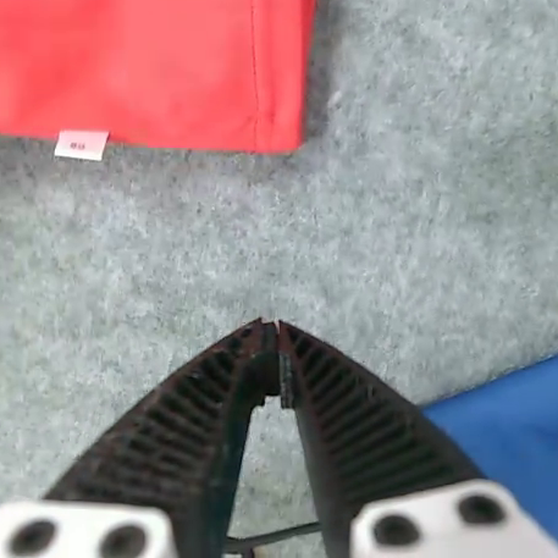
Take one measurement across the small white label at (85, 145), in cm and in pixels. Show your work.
Actual size ≈ 1.6 cm
Edges: (55, 145), (104, 145)
Apparent size = 104 - 55 = 49 px
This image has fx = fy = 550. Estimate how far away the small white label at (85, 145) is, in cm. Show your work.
Depth = focal length * actual size / apparent size = 550 * 1.6 / 49 = 18.0 cm
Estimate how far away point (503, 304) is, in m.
0.247
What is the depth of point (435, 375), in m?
0.250
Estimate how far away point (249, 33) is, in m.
0.194
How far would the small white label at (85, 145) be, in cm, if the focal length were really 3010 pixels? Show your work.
Depth = focal length * actual size / apparent size = 3010 * 1.6 / 49 = 98.3 cm
